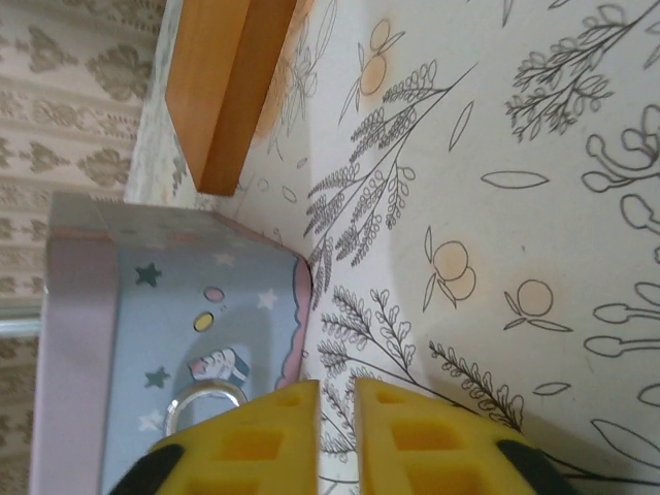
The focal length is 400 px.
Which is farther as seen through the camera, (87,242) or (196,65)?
(196,65)

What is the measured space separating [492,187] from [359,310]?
5.2 cm

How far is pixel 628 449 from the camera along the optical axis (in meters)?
0.06

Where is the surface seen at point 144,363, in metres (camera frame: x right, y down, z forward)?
(-0.050, 0.031, 0.105)

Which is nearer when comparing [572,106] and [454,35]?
[572,106]

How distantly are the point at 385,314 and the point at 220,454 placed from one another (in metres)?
0.06

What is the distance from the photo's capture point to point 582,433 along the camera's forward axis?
0.215ft

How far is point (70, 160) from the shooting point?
49.7 cm

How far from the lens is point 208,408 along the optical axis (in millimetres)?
122

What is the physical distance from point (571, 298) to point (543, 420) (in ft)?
0.07

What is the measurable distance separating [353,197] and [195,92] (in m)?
0.13

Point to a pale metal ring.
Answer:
(200, 404)

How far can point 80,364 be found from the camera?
0.319 ft

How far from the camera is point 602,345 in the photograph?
6.4 cm

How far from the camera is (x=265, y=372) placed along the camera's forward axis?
132mm

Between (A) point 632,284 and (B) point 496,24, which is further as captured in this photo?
(B) point 496,24

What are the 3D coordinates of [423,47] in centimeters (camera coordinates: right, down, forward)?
(2.2, -5.0, 10.0)

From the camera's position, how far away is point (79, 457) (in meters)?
0.10
